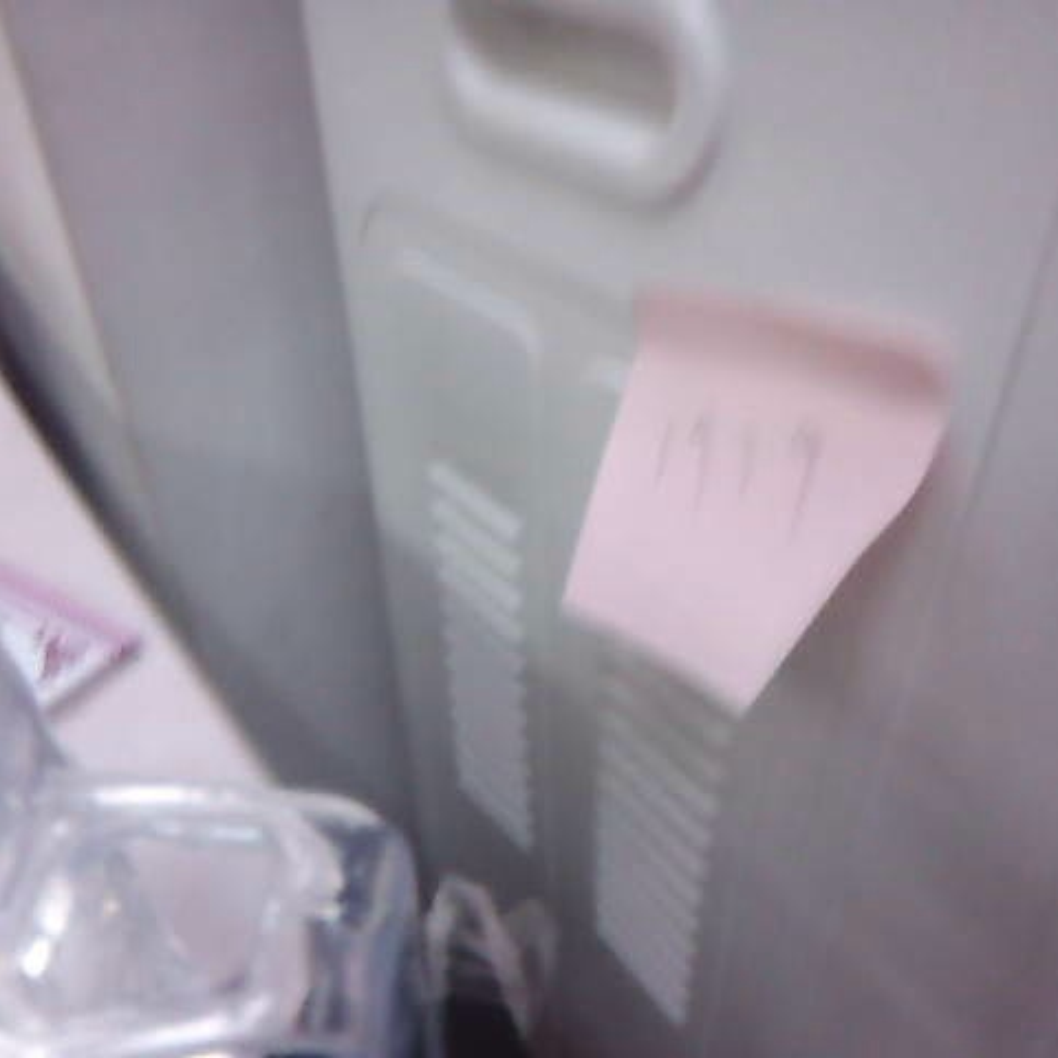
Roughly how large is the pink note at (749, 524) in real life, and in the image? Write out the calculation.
Physical size ≈ 6.9 cm
Endpoints: (707, 688), (805, 313)
Size in the image = sqrt((805 - 707)^2 + (688 - 313)^2) = 388 px
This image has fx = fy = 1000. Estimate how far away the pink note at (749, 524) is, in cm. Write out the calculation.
Depth = focal length * physical size / size in the image = 1000 * 6.9 / 388 = 17.8 cm
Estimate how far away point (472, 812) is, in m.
0.434
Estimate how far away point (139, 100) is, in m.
0.284
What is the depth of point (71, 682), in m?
0.216
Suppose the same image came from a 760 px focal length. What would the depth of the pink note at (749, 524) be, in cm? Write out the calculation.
Depth = focal length * physical size / size in the image = 760 * 6.9 / 388 = 13.5 cm
